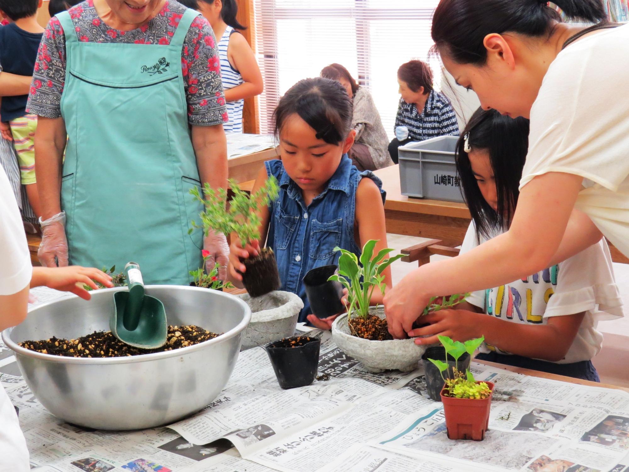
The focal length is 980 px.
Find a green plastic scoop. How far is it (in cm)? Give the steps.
Location: (137, 314)
Endpoints: (125, 265), (147, 348)
Size in pixels = √((147 − 125)² + (348 − 265)²) = 86 px
True size ≈ 15.4 cm
Depth = focal length × true size / size in pixels = 980 × 15.4 / 86 = 175.5 cm
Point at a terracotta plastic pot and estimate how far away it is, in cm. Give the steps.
Location: (467, 416)
Endpoints: (448, 429), (493, 393)
Size in pixels = √((493 − 448)² + (429 − 393)²) = 58 px
True size ≈ 9.4 cm
Depth = focal length × true size / size in pixels = 980 × 9.4 / 58 = 158.8 cm
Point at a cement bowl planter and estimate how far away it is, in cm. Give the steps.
Location: (376, 348)
Endpoints: (332, 331), (417, 362)
Size in pixels = √((417 − 332)² + (362 − 331)²) = 90 px
True size ≈ 16.7 cm
Depth = focal length × true size / size in pixels = 980 × 16.7 / 90 = 181.8 cm
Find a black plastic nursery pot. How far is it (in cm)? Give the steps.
Location: (294, 360)
Endpoints: (285, 388), (302, 336)
Size in pixels = √((302 − 285)² + (388 − 336)²) = 55 px
True size ≈ 10.0 cm
Depth = focal length × true size / size in pixels = 980 × 10.0 / 55 = 178.2 cm
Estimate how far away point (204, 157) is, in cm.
241.0
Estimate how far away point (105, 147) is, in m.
2.335
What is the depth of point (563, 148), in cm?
152.3
